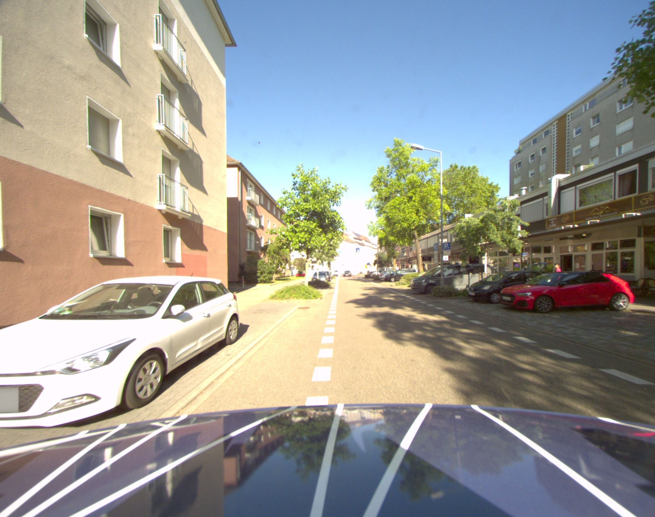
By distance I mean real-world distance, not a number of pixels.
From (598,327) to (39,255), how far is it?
46.3 ft

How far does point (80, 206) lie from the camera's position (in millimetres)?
7055

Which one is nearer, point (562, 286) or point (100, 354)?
point (100, 354)

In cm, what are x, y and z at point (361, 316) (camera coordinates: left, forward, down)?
(-126, 931, 213)

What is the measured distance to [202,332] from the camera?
4407 millimetres

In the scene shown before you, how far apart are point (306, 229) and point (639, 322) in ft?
44.0

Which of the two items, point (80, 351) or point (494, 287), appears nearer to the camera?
point (80, 351)

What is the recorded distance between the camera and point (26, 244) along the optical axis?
5830 millimetres

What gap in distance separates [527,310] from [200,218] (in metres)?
14.1

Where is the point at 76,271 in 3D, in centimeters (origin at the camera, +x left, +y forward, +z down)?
(622, 682, 36)

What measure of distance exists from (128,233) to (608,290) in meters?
16.0

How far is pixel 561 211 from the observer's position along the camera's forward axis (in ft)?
54.2

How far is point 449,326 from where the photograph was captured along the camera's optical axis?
7478 mm

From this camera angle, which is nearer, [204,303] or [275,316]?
[204,303]

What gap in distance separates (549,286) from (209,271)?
1453 cm

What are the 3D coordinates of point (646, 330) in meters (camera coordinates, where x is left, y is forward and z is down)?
(-8.36, 6.27, 1.89)

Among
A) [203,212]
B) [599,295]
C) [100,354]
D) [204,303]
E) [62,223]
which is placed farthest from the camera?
[203,212]

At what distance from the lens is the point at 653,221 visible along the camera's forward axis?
33.2ft

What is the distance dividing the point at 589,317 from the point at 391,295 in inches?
403

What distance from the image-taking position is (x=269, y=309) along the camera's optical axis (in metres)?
11.5

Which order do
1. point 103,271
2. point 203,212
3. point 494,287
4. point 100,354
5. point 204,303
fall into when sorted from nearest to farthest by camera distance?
point 100,354 → point 204,303 → point 103,271 → point 494,287 → point 203,212

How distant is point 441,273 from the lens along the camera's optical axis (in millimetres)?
14512

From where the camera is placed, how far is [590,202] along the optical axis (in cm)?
1495
